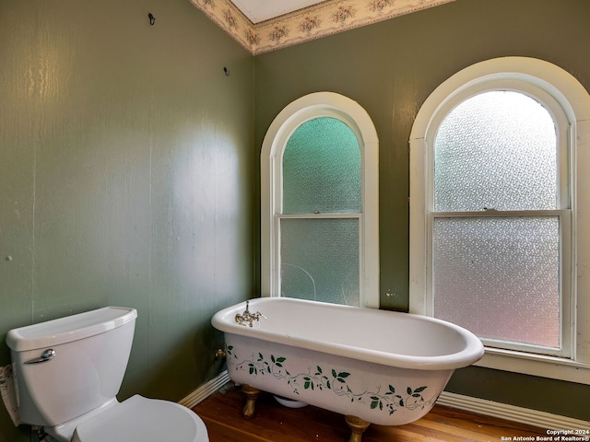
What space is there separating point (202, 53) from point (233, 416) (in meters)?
2.21

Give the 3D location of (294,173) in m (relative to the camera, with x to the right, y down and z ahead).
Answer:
(0.00, -0.38, 2.35)

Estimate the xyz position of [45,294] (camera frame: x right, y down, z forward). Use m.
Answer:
(-0.97, 0.28, 1.15)

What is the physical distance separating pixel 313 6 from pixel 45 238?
85.9 inches

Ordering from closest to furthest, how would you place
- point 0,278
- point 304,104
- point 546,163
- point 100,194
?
point 0,278, point 100,194, point 546,163, point 304,104

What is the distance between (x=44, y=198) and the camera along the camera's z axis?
114 centimetres

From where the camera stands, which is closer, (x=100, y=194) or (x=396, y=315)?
(x=100, y=194)

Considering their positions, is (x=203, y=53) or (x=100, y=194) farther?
(x=203, y=53)

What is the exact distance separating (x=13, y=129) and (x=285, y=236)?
1662 millimetres

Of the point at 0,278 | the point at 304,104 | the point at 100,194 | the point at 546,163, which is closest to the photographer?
the point at 0,278

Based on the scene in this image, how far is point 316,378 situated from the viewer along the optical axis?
1450 mm

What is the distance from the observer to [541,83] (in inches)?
64.0

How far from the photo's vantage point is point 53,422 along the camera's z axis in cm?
103

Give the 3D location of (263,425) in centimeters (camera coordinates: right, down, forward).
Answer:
(-17, 112, 161)

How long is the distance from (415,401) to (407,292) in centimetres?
72

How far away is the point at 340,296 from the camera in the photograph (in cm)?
215

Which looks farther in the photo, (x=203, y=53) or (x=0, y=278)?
(x=203, y=53)

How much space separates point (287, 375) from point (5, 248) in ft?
4.27

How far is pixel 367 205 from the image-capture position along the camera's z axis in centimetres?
200

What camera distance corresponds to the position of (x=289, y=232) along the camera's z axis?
2.34 metres

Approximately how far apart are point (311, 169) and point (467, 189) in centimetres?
107

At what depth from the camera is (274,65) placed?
7.61ft

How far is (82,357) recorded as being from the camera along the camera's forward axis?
1.08 metres
